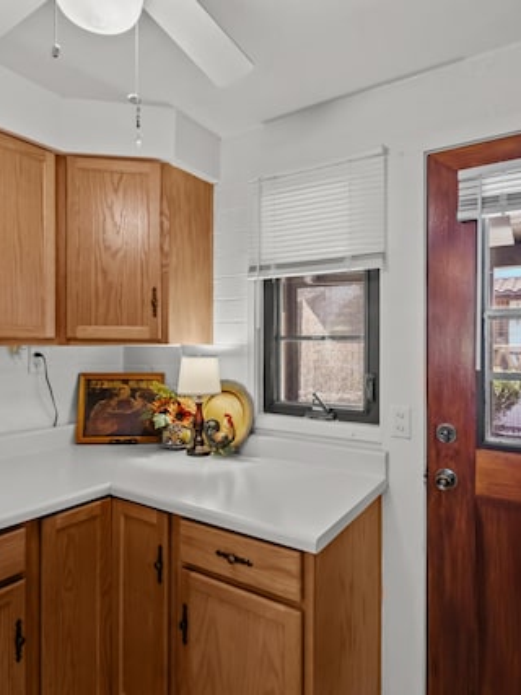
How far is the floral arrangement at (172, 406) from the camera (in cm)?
226.2
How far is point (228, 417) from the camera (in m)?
2.16
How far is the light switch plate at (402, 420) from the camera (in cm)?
178.0
